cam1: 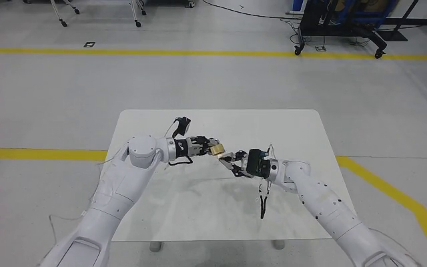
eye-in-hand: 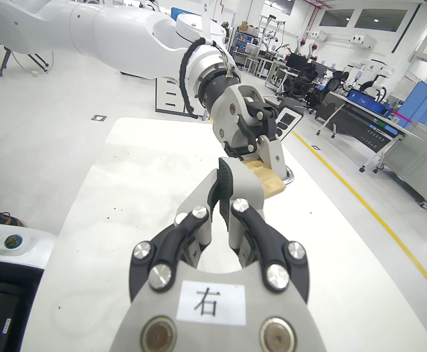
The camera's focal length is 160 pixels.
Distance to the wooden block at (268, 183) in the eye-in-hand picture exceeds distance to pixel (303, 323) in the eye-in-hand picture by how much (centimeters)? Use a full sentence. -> The camera's distance to the wooden block at (268, 183) in the eye-in-hand picture is greater than its distance to pixel (303, 323) in the eye-in-hand picture by 9.9 centimeters.
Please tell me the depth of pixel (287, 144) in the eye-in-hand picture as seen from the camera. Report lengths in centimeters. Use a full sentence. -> The distance between the lens and pixel (287, 144) in the eye-in-hand picture is 230.1 centimeters.
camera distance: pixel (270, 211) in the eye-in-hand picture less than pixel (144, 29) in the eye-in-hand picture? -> Nope.
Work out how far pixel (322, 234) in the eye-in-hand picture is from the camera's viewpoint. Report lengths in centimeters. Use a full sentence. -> The distance between the lens and pixel (322, 234) in the eye-in-hand picture is 34.0 centimeters.
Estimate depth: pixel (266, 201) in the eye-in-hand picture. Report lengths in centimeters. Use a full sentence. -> The distance from the camera to pixel (266, 201) in the eye-in-hand picture is 37.9 centimeters.
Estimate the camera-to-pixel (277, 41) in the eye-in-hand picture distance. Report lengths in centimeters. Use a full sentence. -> The camera is separated from pixel (277, 41) in the eye-in-hand picture by 503.8 centimeters.
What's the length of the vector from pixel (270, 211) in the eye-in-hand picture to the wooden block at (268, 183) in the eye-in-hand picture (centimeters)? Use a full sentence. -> The vector from pixel (270, 211) in the eye-in-hand picture to the wooden block at (268, 183) in the eye-in-hand picture has a length of 24.1 centimeters.
